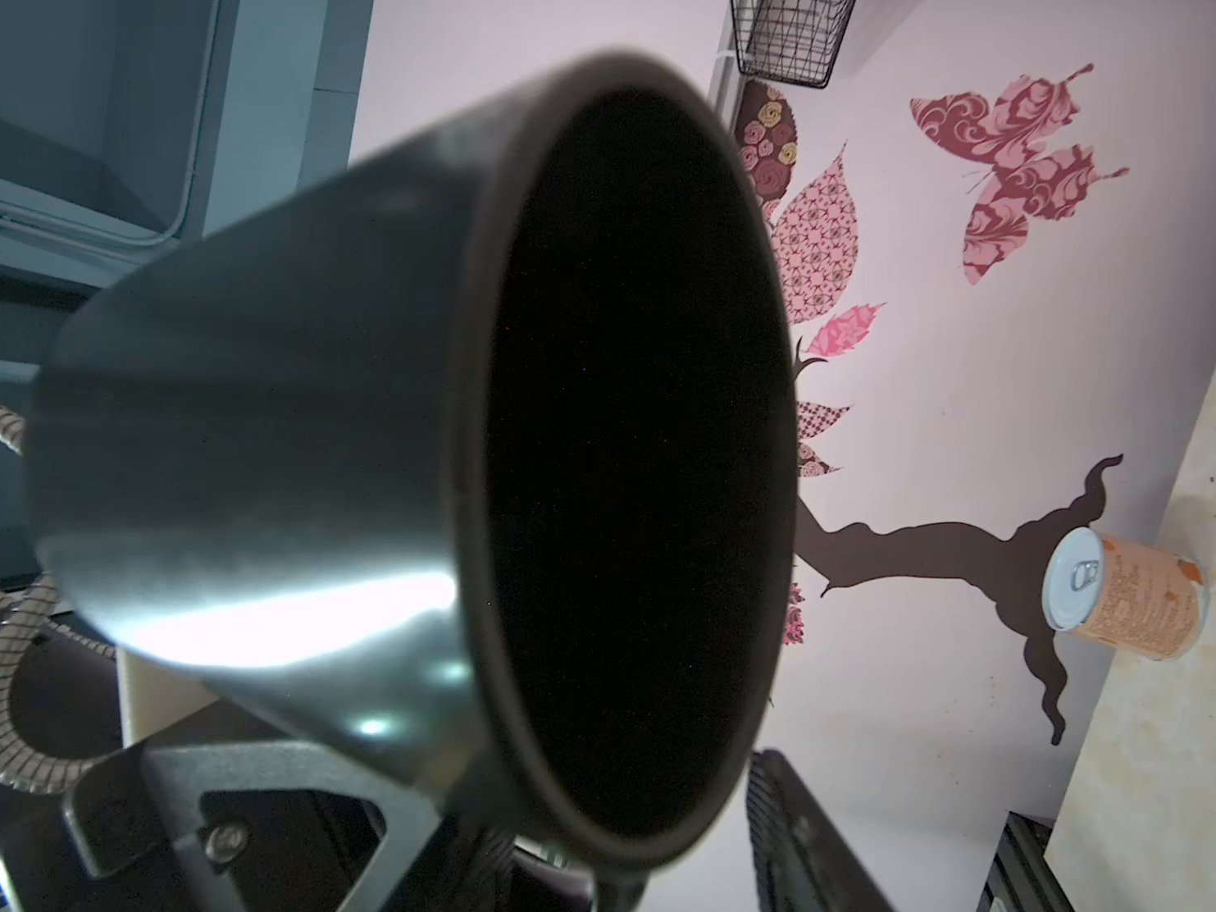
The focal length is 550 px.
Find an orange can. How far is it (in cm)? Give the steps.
Location: (1124, 592)
Edges: (1110, 645), (1141, 544)
Apparent size = √((1141 - 1110)² + (645 - 544)²) = 106 px
Physical size ≈ 7.0 cm
Depth = focal length · physical size / apparent size = 550 · 7.0 / 106 = 36.3 cm
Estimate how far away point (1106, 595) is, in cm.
37.9
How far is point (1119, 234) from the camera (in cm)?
48.6
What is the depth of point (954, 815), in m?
0.55
